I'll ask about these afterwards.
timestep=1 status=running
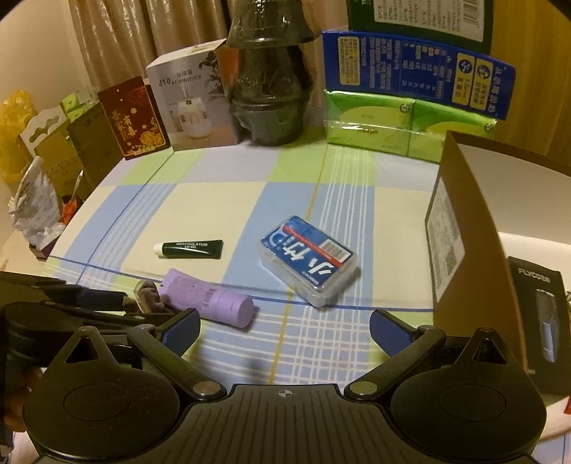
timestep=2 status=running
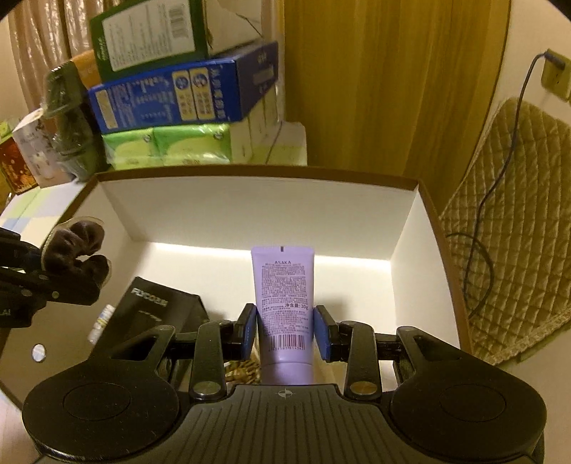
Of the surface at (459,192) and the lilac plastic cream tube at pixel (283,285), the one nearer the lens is the lilac plastic cream tube at pixel (283,285).
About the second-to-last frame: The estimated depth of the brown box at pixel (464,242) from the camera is 0.152m.
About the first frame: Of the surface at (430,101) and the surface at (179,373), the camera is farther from the surface at (430,101).
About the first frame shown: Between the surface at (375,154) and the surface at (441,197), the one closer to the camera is the surface at (441,197).
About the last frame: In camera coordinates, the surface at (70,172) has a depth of 0.404m.
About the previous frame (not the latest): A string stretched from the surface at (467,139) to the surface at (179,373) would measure 0.265m.
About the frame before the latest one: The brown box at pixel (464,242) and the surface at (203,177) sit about 0.344m from each other.
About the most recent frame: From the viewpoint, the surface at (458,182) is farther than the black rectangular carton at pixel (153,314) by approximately 0.396m.
